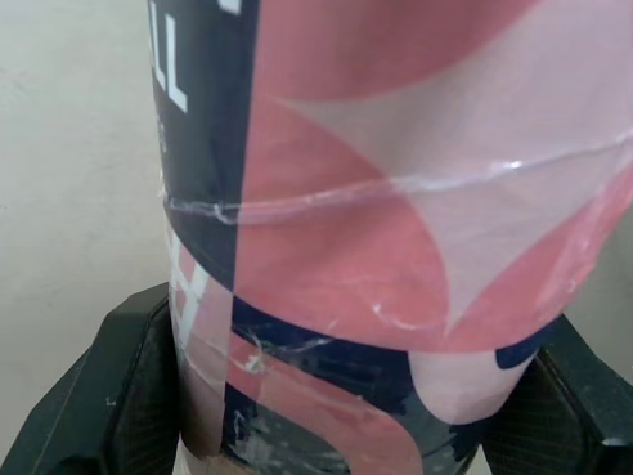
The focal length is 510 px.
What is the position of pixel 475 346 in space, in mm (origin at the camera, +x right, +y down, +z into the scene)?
(18, 12, 57)

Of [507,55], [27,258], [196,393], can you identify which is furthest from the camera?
[27,258]

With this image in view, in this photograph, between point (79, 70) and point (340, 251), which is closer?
point (340, 251)

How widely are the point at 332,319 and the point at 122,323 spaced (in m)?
0.03

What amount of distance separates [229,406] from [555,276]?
0.04 metres

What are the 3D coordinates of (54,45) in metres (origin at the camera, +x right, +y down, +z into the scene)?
(-0.072, -0.052, 0.134)

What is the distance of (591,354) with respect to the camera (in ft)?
0.23

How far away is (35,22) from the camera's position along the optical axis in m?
0.14

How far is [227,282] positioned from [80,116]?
95mm

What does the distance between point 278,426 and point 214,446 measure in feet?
0.05

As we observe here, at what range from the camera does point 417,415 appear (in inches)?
2.39

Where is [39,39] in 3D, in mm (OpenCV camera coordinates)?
(-76, -54, 134)

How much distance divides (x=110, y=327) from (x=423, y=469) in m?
0.05

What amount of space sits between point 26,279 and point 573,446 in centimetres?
10.9

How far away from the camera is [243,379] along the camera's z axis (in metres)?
0.06

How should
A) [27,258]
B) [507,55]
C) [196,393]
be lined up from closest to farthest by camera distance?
[507,55], [196,393], [27,258]

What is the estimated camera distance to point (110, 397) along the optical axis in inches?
2.33

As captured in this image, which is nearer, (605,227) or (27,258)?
(605,227)

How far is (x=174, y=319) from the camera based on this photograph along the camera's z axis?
67mm

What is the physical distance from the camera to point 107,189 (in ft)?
0.40

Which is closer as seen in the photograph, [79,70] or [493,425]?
[493,425]

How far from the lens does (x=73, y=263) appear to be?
0.11 m

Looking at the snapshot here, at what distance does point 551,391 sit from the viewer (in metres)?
0.07
